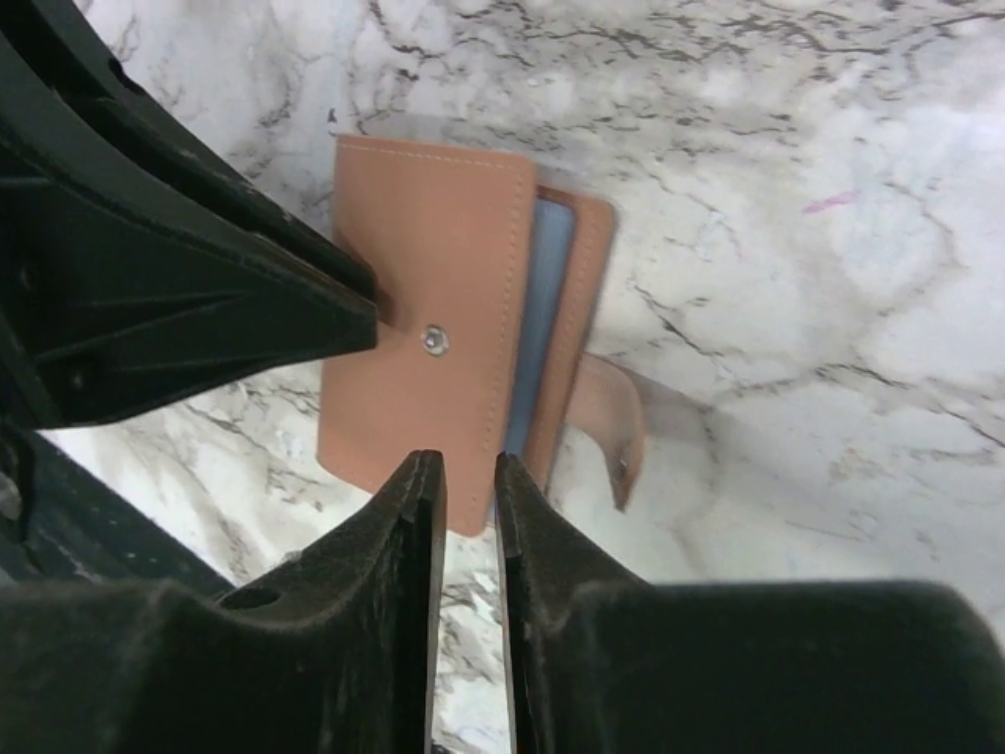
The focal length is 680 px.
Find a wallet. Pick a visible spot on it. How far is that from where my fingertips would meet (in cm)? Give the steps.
Where the fingertips would meet: pixel (467, 468), depth: about 14.9 cm
Wallet: pixel (481, 244), depth: about 17.3 cm
Forward = object depth - fingertip depth = 17.3 - 14.9 = 2.4 cm
Right of the fingertips: about 0.3 cm
Down from the fingertips: about -5.4 cm
Straight-line distance = sqrt(forward^2 + right^2 + down^2) = sqrt(2.4^2 + 0.3^2 + (-5.4)^2) = 5.9 cm
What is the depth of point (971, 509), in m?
0.150
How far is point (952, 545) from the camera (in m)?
0.154
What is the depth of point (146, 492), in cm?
32.2
